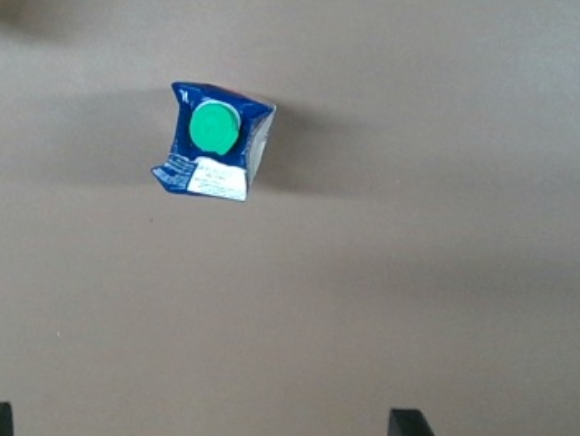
**What depth would a depth sensor at the camera report for pixel column 309, row 180? I need it in inches. Return JSON.**
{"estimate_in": 24.5}

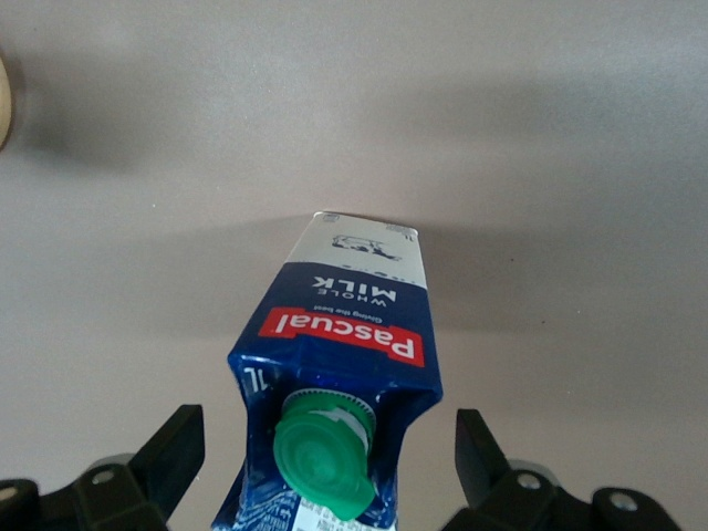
**What depth would a depth sensor at the camera report for pixel column 446, row 455? I need it in inches. Return JSON.**
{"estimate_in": 15.1}

